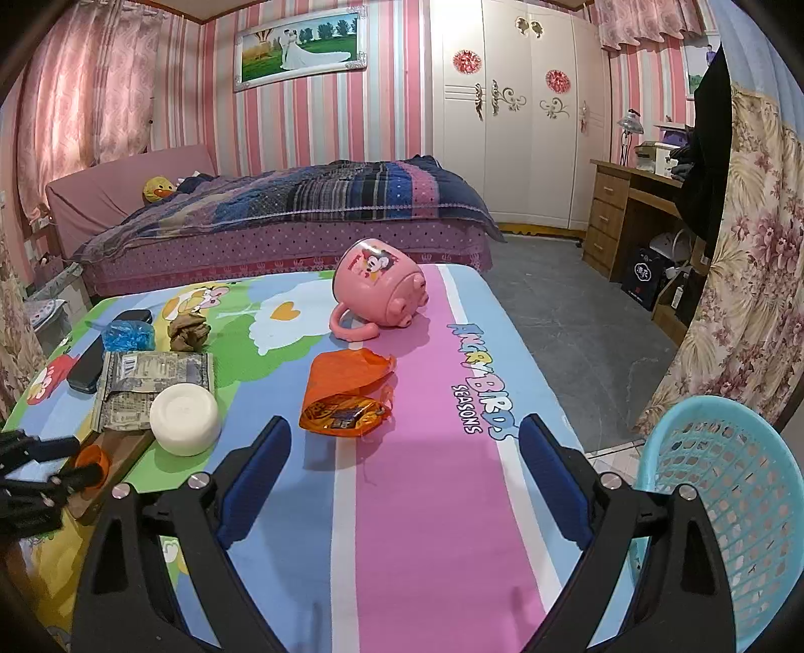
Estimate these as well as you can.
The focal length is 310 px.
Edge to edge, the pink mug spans 9.2 centimeters.
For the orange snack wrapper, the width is 6.1 centimeters.
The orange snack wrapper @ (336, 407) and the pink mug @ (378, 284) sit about 12.1 centimeters from each other.
